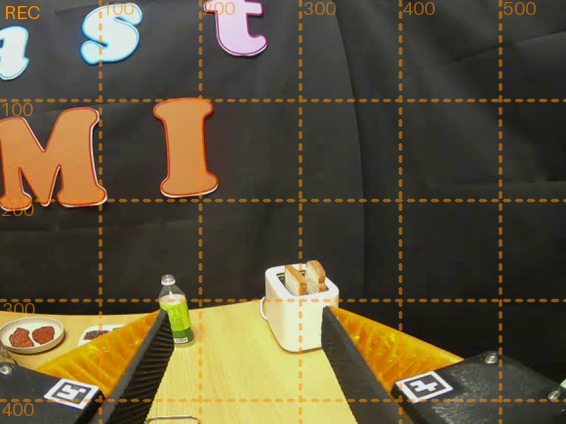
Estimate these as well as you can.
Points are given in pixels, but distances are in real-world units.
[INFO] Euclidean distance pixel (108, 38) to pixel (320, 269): 37.0 inches
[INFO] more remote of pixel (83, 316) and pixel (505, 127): Pixel (83, 316)
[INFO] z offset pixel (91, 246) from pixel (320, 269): 7.0 inches
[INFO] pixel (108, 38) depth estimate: 27.1 inches
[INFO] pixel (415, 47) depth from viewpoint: 28.6 inches
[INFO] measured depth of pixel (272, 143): 36.3 inches
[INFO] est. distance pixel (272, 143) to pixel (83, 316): 34.1 inches
